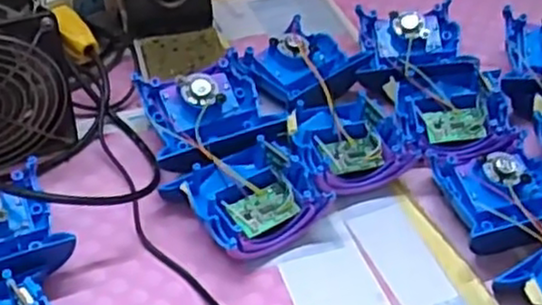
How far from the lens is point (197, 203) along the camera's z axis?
468 millimetres

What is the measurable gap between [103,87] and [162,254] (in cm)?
15.8

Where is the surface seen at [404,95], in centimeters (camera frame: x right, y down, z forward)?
(10.3, -4.4, 56.6)

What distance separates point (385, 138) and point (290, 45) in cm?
11.2

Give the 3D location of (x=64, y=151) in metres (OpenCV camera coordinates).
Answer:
(-0.153, -0.001, 0.534)

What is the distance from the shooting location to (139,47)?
23.62 inches

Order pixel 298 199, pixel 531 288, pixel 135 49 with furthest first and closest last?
pixel 135 49 > pixel 298 199 > pixel 531 288

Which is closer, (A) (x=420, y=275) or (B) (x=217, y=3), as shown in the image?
(A) (x=420, y=275)

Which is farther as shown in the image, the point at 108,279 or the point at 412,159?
the point at 412,159

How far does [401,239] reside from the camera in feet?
1.644

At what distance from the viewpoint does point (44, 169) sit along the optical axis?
52.4 cm

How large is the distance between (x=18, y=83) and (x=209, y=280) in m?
0.180

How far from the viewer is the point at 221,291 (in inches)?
17.82

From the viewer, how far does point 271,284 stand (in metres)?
0.465

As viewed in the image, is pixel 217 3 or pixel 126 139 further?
pixel 217 3

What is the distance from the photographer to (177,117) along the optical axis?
0.526m

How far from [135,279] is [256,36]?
0.892ft

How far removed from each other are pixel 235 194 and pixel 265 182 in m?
0.025

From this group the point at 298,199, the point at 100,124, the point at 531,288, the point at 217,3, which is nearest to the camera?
the point at 531,288

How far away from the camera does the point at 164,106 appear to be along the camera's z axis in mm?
529

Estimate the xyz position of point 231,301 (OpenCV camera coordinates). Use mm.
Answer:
(-25, 92, 449)

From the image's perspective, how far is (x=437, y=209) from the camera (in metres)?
0.515

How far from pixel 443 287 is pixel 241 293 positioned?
0.428 ft
